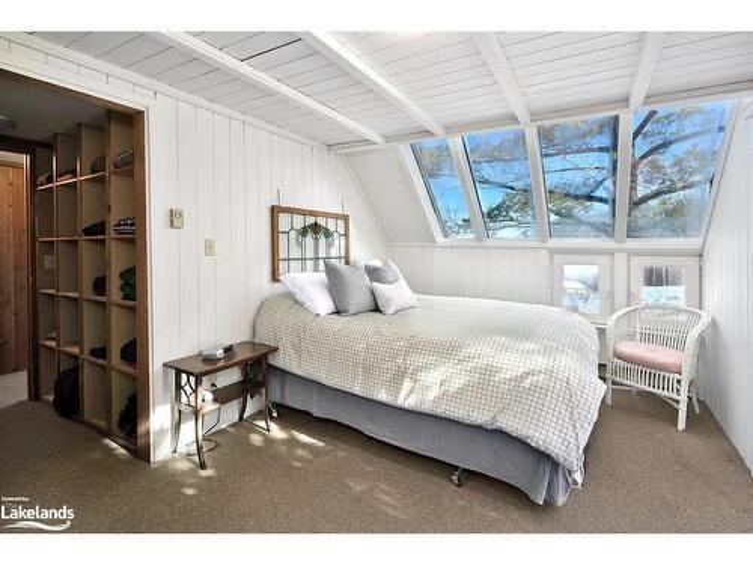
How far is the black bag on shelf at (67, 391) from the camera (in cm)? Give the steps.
Edge pixels: (71, 366), (71, 418)
Actual size ≈ 39.6 cm
Apparent size = 418 - 366 = 52 px
Focal length ≈ 400 px
Distance = focal length × actual size / apparent size = 400 × 39.6 / 52 = 304.6 cm
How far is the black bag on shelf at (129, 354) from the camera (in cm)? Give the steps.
Edge pixels: (133, 337), (133, 367)
Actual size ≈ 19.9 cm
Apparent size = 367 - 337 = 30 px
Distance = focal length × actual size / apparent size = 400 × 19.9 / 30 = 265.3 cm
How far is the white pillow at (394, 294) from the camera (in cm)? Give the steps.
Edge pixels: (376, 303), (413, 292)
Actual size ≈ 31.1 cm
Apparent size = √((413 - 376)² + (303 - 292)²) = 39 px
Distance = focal length × actual size / apparent size = 400 × 31.1 / 39 = 319.0 cm
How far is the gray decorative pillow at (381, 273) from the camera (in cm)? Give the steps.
Edge pixels: (365, 272), (399, 273)
Actual size ≈ 29.2 cm
Apparent size = √((399 - 365)² + (273 - 272)²) = 34 px
Distance = focal length × actual size / apparent size = 400 × 29.2 / 34 = 343.5 cm
